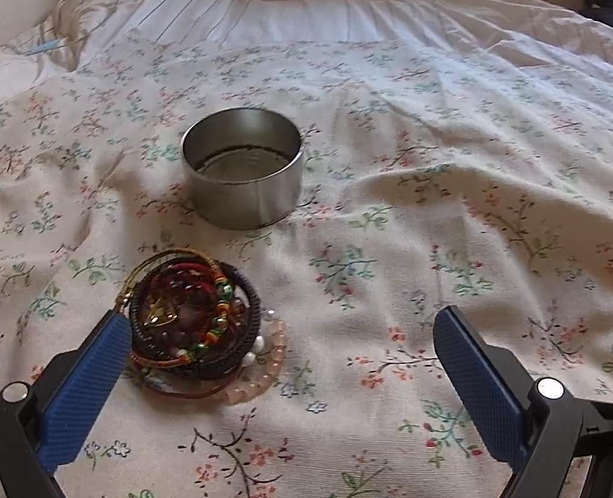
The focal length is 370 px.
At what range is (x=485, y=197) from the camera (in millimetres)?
255

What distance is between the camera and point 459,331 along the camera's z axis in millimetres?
97

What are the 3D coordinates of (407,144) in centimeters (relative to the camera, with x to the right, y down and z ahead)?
(9.1, -9.2, 31.5)

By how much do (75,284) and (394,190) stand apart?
0.244m

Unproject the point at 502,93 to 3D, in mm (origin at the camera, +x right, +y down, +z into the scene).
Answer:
(241, -181, 377)

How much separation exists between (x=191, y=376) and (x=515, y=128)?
36.8cm

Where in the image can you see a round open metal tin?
(243,174)

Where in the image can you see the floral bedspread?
(401, 229)

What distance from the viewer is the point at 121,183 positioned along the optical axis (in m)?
0.297

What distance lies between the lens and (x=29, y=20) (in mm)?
589

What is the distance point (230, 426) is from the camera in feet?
0.553

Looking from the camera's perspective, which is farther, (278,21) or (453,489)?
(278,21)

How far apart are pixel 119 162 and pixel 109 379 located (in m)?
0.280

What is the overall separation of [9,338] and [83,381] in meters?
0.196

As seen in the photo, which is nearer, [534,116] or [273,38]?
[534,116]

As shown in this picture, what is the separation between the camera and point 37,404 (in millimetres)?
61

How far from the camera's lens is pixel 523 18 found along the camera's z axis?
1.875ft

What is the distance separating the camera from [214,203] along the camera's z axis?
0.265 metres
